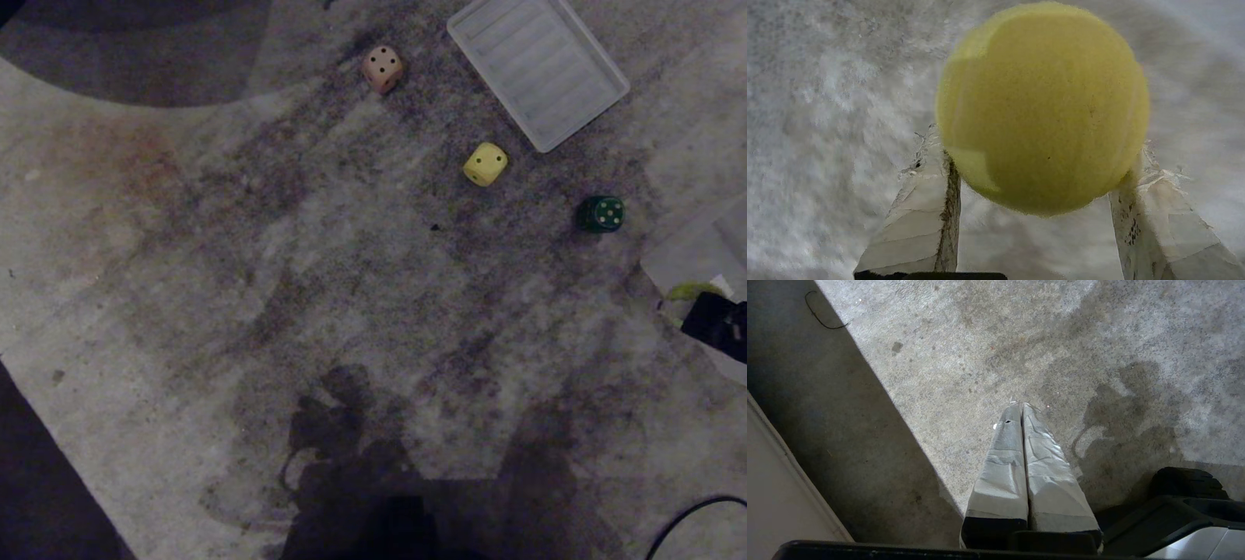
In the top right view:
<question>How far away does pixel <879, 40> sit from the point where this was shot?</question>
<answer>It's 231 mm away.</answer>
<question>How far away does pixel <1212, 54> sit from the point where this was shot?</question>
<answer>It's 221 mm away.</answer>
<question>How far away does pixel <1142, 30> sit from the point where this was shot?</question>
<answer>It's 215 mm away.</answer>
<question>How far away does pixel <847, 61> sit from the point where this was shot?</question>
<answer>It's 241 mm away.</answer>
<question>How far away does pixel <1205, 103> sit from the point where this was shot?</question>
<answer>It's 242 mm away.</answer>
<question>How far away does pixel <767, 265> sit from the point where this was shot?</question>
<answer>It's 385 mm away.</answer>
